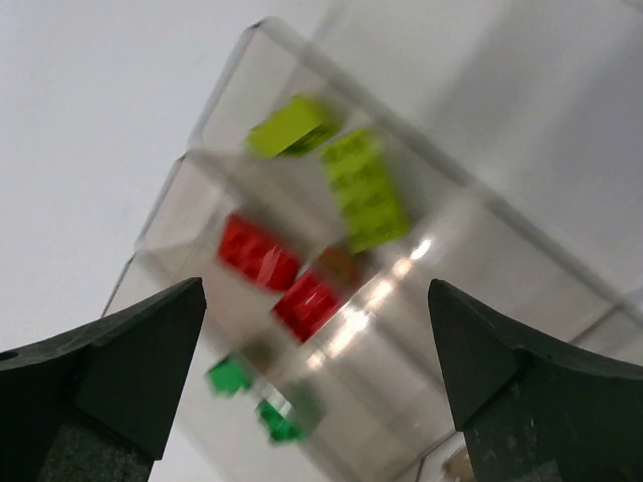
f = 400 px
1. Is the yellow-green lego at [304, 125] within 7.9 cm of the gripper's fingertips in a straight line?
nope
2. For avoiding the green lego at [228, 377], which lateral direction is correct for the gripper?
right
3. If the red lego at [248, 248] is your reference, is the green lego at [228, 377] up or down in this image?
down
